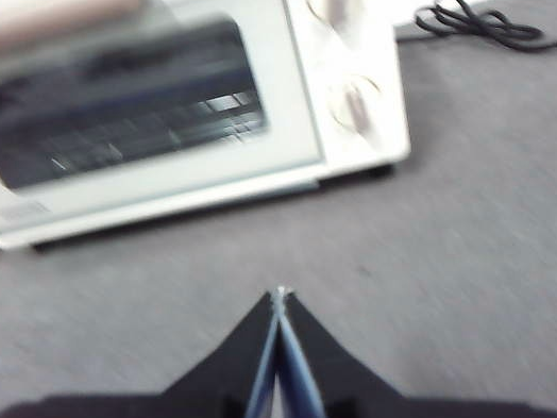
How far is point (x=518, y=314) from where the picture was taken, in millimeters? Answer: It's 261 millimeters away.
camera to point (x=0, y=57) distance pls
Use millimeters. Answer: Estimated at 327 millimeters.
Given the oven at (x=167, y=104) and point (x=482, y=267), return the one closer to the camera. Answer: Point (x=482, y=267) is closest.
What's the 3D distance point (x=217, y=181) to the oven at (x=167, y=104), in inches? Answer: About 2.8 inches apart.
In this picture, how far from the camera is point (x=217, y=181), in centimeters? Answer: About 38.4 centimeters.
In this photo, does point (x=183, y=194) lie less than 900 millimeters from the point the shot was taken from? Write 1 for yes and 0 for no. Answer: 1
